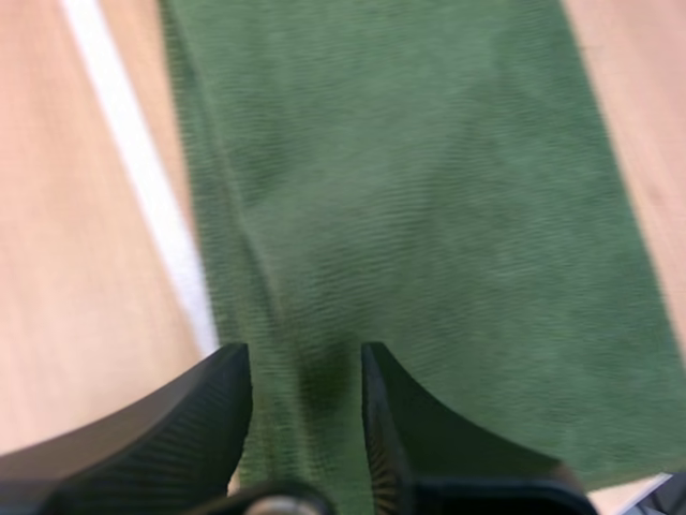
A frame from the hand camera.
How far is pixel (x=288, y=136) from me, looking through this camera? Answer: Roughly 17.9 cm.
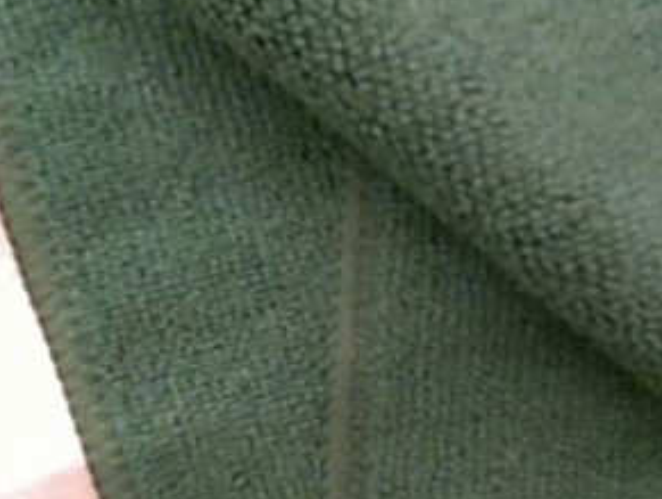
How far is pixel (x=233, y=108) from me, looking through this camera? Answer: Roughly 14.3 cm.
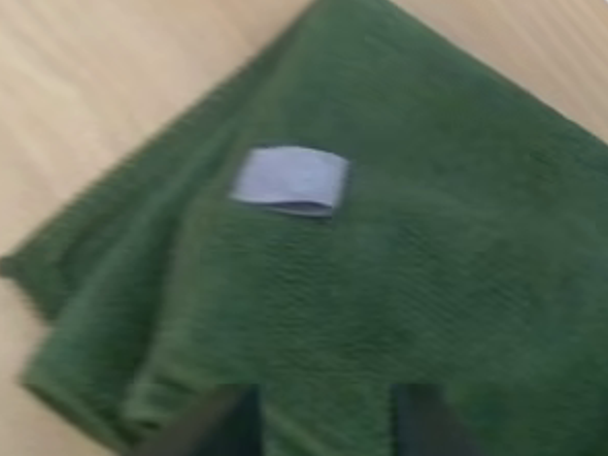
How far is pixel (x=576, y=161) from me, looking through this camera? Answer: Roughly 27.7 cm.
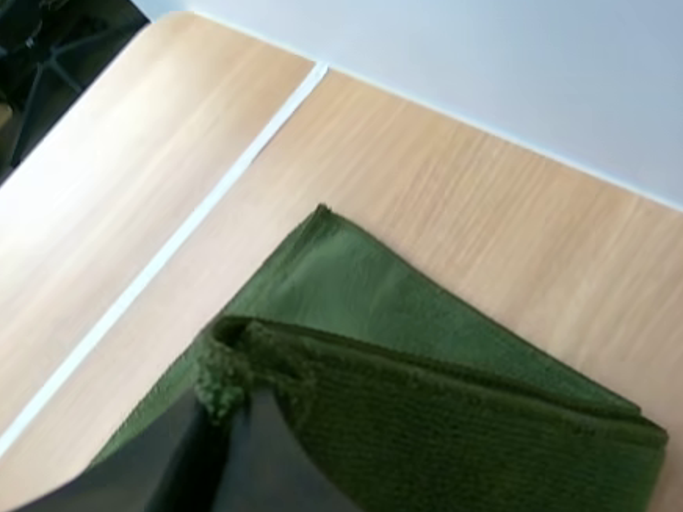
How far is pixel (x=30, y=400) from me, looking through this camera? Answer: Roughly 36.1 cm.
